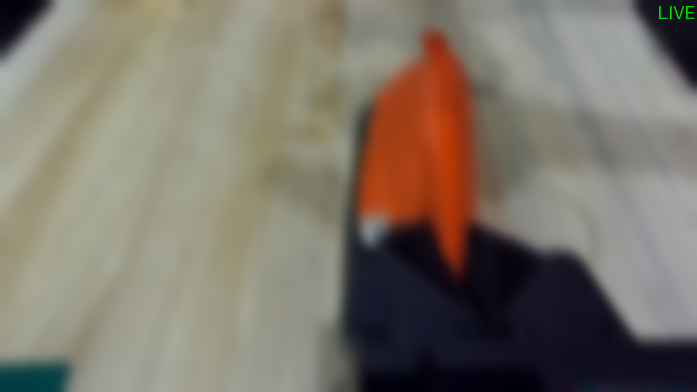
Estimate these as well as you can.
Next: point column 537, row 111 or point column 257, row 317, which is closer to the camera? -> Pretty sure it's point column 257, row 317.
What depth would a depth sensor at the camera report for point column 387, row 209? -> 237 millimetres, roughly.
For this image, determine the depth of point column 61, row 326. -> 235 millimetres from the camera.
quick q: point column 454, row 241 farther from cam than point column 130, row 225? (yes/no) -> No.
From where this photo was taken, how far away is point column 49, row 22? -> Maybe 406 millimetres.
